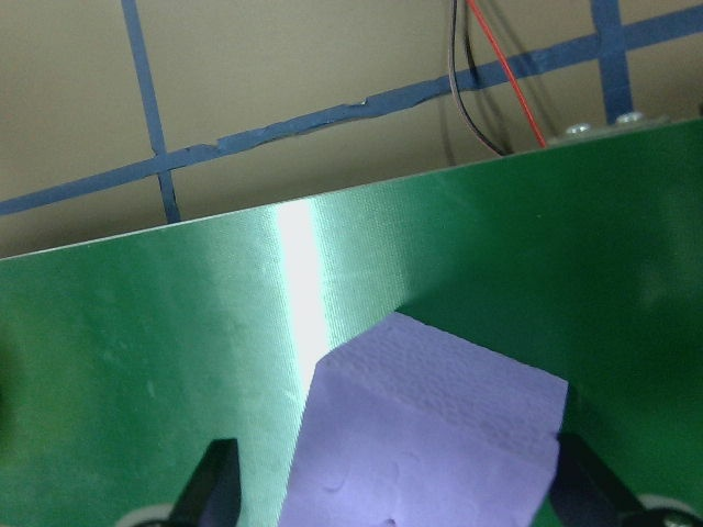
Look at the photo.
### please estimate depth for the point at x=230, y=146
276 millimeters

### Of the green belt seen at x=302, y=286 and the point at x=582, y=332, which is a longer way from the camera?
The green belt seen at x=302, y=286

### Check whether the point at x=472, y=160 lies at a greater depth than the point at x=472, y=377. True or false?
True

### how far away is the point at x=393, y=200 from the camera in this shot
172 millimeters

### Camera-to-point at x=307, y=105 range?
256 millimeters

